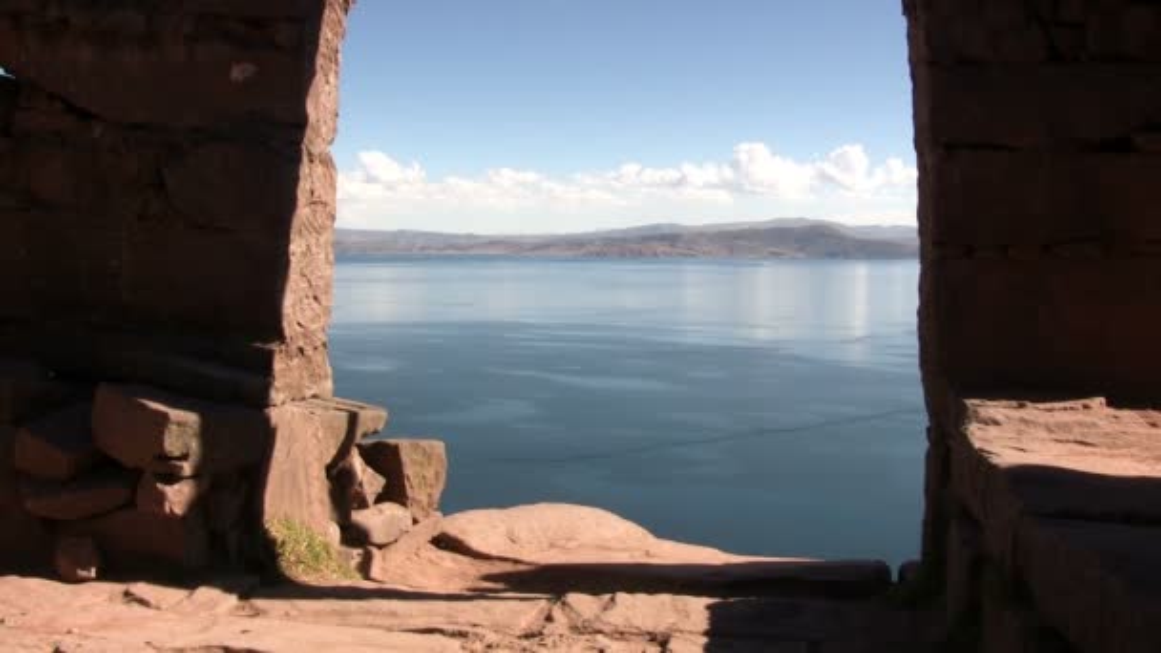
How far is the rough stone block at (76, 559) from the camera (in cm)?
478.9
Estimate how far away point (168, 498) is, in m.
4.79
